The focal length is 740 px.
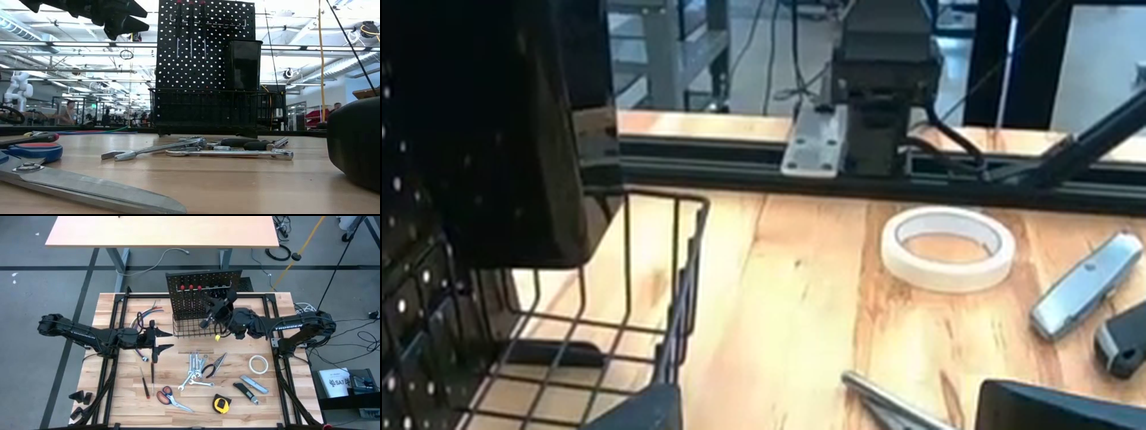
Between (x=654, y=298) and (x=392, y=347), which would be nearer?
(x=392, y=347)

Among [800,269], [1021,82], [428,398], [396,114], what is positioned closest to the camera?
[396,114]

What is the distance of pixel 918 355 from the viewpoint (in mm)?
478

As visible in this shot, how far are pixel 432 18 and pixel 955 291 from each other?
392 millimetres

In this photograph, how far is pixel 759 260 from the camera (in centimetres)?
58.3

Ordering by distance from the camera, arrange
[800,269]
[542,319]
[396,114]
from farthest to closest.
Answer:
[800,269] → [542,319] → [396,114]

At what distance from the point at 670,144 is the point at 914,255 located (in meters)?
0.291

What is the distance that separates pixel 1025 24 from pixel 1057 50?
63mm

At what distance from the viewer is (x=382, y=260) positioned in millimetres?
313

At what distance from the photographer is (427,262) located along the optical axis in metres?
0.347

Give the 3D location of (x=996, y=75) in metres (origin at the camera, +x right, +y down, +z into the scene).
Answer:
(0.368, -0.217, 1.192)

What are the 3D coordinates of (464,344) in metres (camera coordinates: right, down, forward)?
(-0.159, 0.070, 0.390)

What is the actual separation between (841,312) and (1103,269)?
0.644 ft

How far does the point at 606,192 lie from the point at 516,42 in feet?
0.295

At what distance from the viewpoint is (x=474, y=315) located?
1.315 ft

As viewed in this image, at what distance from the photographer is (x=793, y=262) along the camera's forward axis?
0.579 metres

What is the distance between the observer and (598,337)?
0.494 metres

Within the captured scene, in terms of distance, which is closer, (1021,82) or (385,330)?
(385,330)

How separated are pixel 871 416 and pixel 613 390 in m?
0.158

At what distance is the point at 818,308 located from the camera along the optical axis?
526 millimetres

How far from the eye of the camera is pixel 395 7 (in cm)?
27.9

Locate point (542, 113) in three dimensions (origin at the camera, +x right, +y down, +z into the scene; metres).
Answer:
(-0.087, -0.040, 0.296)

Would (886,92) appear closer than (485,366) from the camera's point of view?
No
